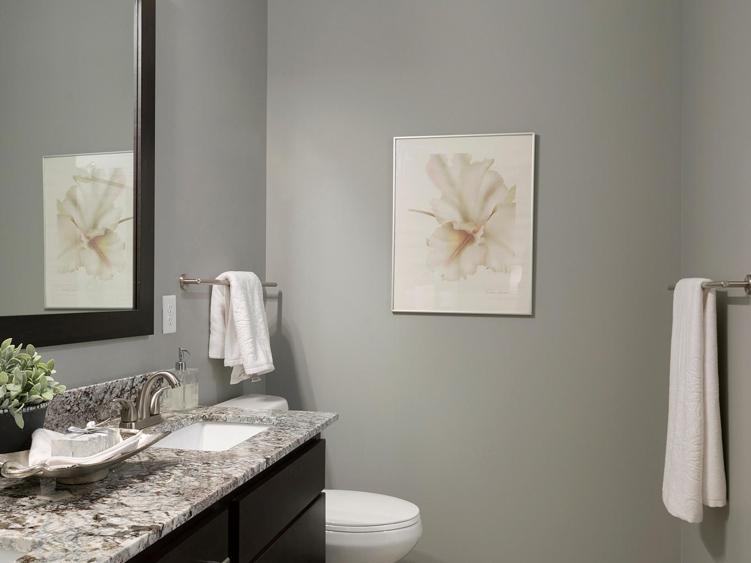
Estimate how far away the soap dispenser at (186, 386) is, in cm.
193.8
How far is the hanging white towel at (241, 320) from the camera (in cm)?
223.6
